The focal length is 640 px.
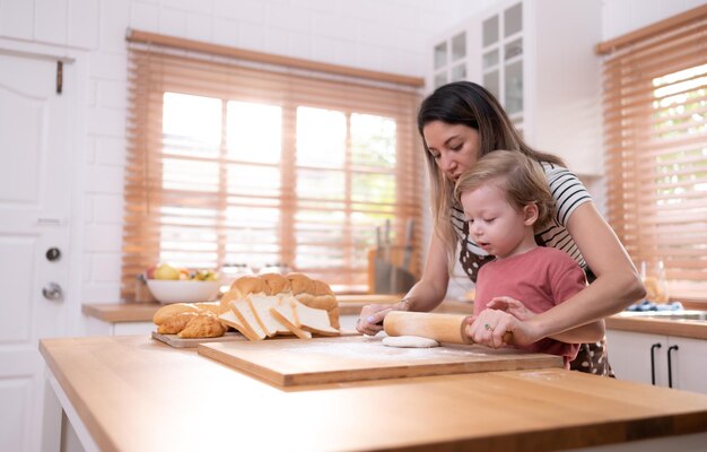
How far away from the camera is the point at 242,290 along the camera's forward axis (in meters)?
1.49

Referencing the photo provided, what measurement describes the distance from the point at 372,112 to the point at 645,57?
1498 millimetres

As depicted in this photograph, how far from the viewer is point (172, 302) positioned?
274 centimetres

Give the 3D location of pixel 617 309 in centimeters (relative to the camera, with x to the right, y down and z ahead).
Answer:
(49, 15, 118)

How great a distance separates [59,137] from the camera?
9.91 ft

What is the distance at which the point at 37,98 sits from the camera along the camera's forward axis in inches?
117

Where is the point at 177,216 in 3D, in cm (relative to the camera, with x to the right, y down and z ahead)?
(-88, -5, 319)

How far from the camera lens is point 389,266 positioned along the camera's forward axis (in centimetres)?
351

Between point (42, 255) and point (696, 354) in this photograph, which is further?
point (42, 255)

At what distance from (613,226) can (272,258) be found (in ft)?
5.67

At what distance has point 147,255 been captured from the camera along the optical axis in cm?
310

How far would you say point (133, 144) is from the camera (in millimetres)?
3113

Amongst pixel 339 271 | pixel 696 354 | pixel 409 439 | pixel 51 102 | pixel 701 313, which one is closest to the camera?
pixel 409 439

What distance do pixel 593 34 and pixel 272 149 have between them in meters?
1.74

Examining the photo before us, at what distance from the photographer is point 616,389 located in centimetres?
86

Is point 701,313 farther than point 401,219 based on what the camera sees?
No

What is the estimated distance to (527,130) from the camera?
300cm

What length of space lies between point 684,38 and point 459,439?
269cm

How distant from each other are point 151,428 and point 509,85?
9.35 ft

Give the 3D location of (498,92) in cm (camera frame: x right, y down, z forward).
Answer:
(73, -68, 323)

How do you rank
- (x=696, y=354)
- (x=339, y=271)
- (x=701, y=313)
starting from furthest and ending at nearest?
(x=339, y=271)
(x=701, y=313)
(x=696, y=354)

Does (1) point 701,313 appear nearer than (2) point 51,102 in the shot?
Yes

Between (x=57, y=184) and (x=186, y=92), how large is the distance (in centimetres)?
77
